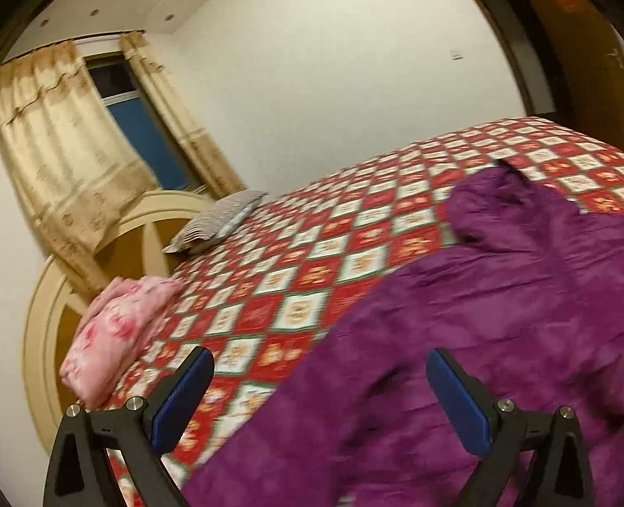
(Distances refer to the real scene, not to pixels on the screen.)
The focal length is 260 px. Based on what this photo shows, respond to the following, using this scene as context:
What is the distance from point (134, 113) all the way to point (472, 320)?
2.107 metres

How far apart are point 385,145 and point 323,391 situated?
6.401 feet

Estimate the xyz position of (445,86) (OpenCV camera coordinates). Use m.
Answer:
(0.980, -1.283, 1.445)

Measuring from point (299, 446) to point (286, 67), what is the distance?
2.213 metres

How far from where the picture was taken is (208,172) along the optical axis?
1.670 metres

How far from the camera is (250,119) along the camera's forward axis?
1932 millimetres

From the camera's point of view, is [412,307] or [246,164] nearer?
[412,307]

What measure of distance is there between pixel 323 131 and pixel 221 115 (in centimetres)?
93.0

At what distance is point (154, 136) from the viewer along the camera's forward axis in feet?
4.774

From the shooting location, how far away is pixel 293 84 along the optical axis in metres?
1.714

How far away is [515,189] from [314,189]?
0.909m

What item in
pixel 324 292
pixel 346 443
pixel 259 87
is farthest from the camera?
pixel 259 87

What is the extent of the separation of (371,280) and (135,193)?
1371 millimetres

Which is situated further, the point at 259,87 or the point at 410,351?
the point at 259,87

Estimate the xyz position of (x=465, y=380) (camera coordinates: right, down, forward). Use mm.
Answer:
(54, 44, 70)

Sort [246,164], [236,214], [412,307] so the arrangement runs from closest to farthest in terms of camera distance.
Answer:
[412,307], [236,214], [246,164]

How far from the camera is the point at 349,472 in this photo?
5.85 inches

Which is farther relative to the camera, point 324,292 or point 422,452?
point 324,292

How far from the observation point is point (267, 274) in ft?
1.930

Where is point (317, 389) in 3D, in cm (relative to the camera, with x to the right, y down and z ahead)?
(0.5, 13.9, 23.9)

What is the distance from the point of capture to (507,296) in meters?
0.202

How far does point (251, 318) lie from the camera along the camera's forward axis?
46.7cm

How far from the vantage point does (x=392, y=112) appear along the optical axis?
1.675 m
